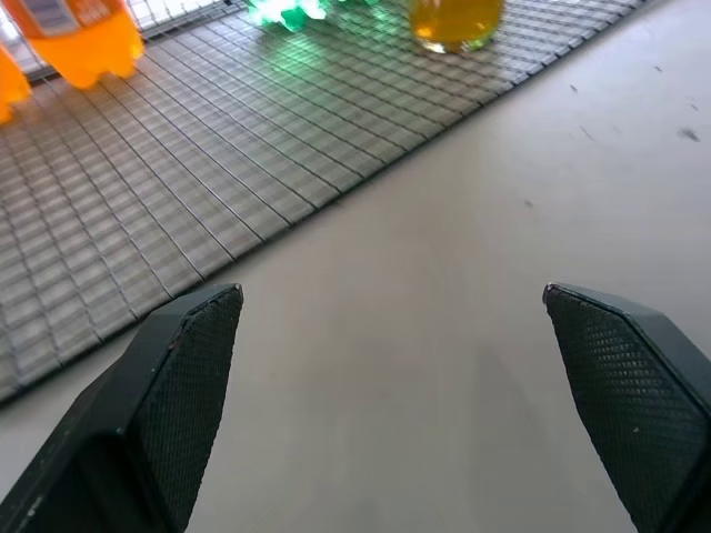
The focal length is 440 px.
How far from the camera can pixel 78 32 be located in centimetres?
26.1

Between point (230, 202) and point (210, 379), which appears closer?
point (210, 379)

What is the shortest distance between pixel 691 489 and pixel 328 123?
0.20 metres

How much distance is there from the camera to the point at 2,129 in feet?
0.86

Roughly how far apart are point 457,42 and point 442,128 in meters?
0.10

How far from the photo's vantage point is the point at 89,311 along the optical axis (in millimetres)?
154

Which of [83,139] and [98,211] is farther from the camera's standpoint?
[83,139]

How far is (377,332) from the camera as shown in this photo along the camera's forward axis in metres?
0.14

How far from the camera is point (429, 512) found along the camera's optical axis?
0.334 ft

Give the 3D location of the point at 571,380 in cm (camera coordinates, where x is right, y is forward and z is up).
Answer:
(4.5, 9.0, -2.4)

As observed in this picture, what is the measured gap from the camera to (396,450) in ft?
0.37

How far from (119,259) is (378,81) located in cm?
16.3

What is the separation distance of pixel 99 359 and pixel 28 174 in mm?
139

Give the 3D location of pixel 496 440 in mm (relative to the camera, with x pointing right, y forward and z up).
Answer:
(35, 108, -43)

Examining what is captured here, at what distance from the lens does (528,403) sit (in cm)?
11.1

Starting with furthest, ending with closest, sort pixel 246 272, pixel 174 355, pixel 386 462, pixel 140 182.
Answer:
pixel 140 182, pixel 246 272, pixel 386 462, pixel 174 355

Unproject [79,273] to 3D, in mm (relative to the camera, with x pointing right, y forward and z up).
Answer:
(-107, 168, -3)

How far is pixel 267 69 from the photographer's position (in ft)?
0.90

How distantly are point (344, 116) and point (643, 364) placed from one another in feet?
0.61

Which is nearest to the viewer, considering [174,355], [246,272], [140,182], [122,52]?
[174,355]

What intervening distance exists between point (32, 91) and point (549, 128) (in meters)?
0.33

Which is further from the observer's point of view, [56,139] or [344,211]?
[56,139]

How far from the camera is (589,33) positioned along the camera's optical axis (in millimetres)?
252
